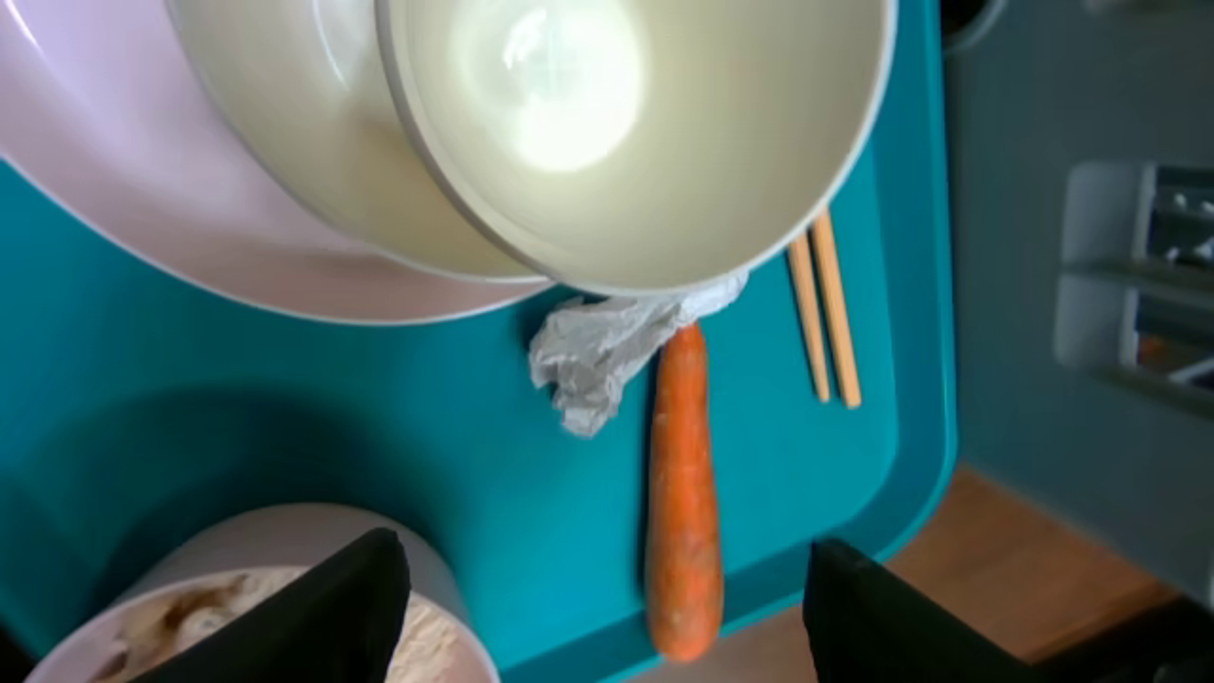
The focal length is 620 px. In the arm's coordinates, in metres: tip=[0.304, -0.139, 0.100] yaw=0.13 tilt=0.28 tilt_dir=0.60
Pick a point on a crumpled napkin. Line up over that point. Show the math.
Crumpled napkin: pixel (598, 361)
Where the gripper would land: (534, 379)
Gap right in the picture ≈ 0.015 m
Gap up in the picture ≈ 0.009 m
Picture right, in the arm's axes = (cos(yaw), sin(yaw)) = (cos(0.13), sin(0.13)) = (0.992, 0.130)
Picture up, in the arm's axes = (-sin(yaw), cos(yaw)) = (-0.130, 0.992)
Move = gap right × picture right + gap up × picture up = 0.015 × (0.992, 0.130) + 0.009 × (-0.130, 0.992) = (0.014, 0.011) m
Goal = tip + move = (0.304, -0.139) + (0.014, 0.011) = (0.318, -0.128) m
Length of the move = √(0.014² + 0.011²) = 0.018 m
Lined up before moving (within 0.02 m)? 0.018 < 0.02, so yes
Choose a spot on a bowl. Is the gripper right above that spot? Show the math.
Bowl: pixel (626, 114)
Where the gripper would land: (534, 379)
Gap right in the picture ≈ 0.030 m
Gap up in the picture ≈ 0.068 m
Picture right, in the arm's axes = (cos(yaw), sin(yaw)) = (cos(0.13), sin(0.13)) = (0.992, 0.130)
Picture up, in the arm's axes = (-sin(yaw), cos(yaw)) = (-0.130, 0.992)
Move = gap right × picture right + gap up × picture up = 0.030 × (0.992, 0.130) + 0.068 × (-0.130, 0.992) = (0.021, 0.071) m
Goal = tip + move = (0.304, -0.139) + (0.021, 0.071) = (0.325, -0.068) m
Length of the move = √(0.021² + 0.071²) = 0.074 m
Lined up (within 0.02 m)? 0.074 ≥ 0.02, so no
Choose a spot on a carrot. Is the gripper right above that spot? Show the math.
Carrot: pixel (681, 496)
Where the gripper would land: (534, 379)
Gap right in the picture ≈ 0.049 m
Gap up in the picture ≈ -0.051 m
Picture right, in the arm's axes = (cos(yaw), sin(yaw)) = (cos(0.13), sin(0.13)) = (0.992, 0.130)
Picture up, in the arm's axes = (-sin(yaw), cos(yaw)) = (-0.130, 0.992)
Move = gap right × picture right + gap up × picture up = 0.049 × (0.992, 0.130) + (-0.051) × (-0.130, 0.992) = (0.055, -0.044) m
Goal = tip + move = (0.304, -0.139) + (0.055, -0.044) = (0.359, -0.183) m
Length of the move = √(0.055² + (-0.044)²) = 0.070 m
Lined up (within 0.02 m)? 0.070 ≥ 0.02, so no
